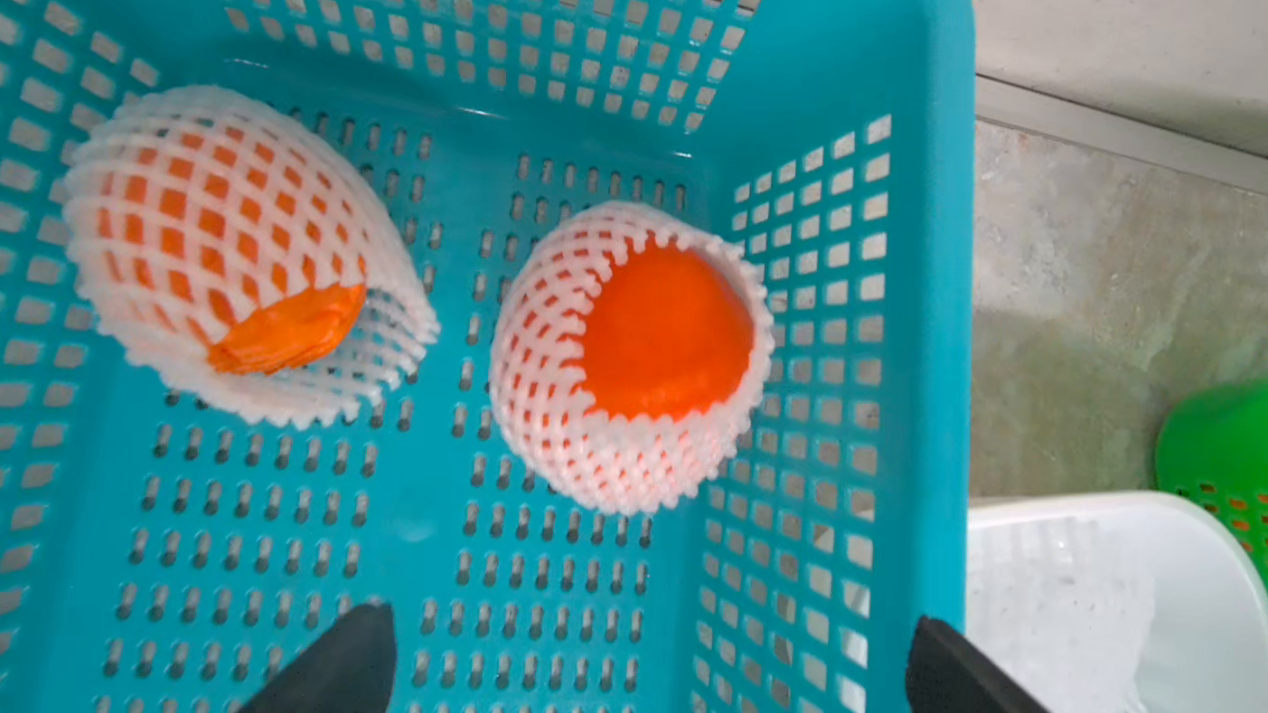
The orange seen at (668,336) is how far from the blue basket seen at (566,1)? Report lengths in centimeters. Number only.
Answer:
10.3
In this image, is the orange seen at (668,336) narrower than 5.5 cm? Write 1 for yes and 0 for no.
Answer:
1
Which sits closer to the camera, the blue basket seen at (566,1) or the orange seen at (668,336), in this frame?
Answer:
orange
